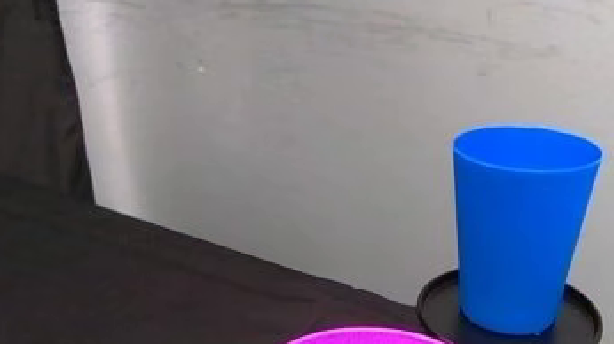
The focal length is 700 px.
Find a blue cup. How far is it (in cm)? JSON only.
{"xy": [522, 179], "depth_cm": 27.6}
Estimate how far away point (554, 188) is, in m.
0.277
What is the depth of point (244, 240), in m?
1.018
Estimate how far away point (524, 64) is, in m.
0.709
